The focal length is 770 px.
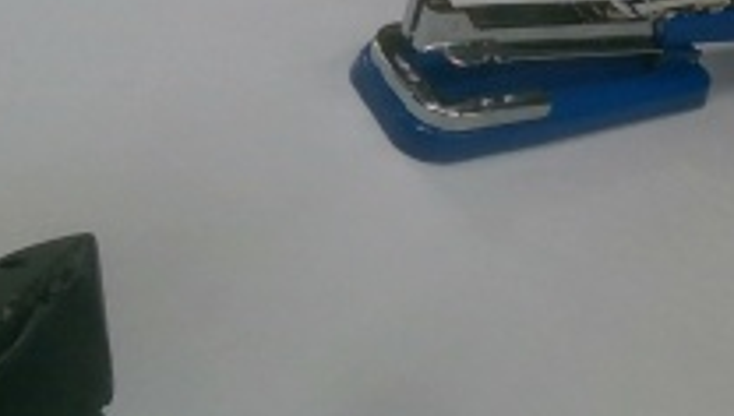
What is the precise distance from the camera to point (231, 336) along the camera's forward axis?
7.25 inches

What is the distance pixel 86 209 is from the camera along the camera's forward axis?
20.5 centimetres

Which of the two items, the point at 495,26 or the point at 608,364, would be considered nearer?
the point at 608,364

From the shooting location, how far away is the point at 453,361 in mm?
191

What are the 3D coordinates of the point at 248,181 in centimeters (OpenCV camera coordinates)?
(-3.5, -0.8, 22.4)

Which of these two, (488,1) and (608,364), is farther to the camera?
(488,1)

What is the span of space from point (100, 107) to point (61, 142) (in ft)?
0.063

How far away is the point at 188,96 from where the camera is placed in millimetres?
246

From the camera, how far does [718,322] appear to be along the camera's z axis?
0.216 metres

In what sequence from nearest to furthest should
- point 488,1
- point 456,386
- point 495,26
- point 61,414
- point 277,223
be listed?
point 61,414, point 456,386, point 277,223, point 495,26, point 488,1

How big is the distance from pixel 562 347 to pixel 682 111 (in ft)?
0.444

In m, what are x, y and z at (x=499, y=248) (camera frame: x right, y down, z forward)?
(0.038, 0.012, 0.222)

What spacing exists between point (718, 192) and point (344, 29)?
5.71 inches

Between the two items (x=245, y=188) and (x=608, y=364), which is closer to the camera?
(x=608, y=364)

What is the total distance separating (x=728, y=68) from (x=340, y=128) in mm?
179

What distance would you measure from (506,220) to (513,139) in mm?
35

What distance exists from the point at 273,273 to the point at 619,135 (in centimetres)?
14.2

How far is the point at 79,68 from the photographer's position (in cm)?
24.7

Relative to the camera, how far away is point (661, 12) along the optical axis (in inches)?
10.88

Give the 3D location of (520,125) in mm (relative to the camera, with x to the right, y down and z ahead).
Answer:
(50, -27, 251)

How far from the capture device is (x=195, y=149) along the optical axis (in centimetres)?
22.9

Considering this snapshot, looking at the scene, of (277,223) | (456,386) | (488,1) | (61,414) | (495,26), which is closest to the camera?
(61,414)

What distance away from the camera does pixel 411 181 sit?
0.236m
